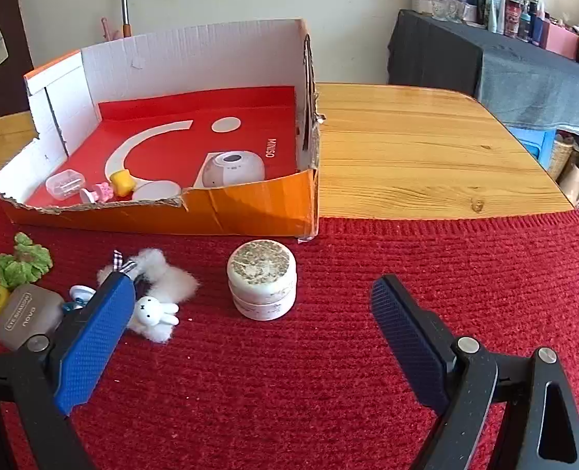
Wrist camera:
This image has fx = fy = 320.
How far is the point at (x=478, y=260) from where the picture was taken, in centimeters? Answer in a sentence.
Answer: Along the camera's viewing axis, the point at (x=478, y=260) is 19.2 centimeters out.
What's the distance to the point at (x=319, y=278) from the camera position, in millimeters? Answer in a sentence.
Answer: The camera sees the point at (x=319, y=278) at a depth of 189 millimeters.
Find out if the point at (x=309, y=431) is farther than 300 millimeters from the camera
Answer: No
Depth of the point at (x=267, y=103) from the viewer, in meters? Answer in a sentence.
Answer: Relative to the camera, the point at (x=267, y=103) sits at a depth of 0.340 meters.
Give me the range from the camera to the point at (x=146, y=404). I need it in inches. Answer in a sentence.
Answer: The point at (x=146, y=404) has a depth from the camera of 5.2 inches.
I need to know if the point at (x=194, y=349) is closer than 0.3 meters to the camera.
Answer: Yes
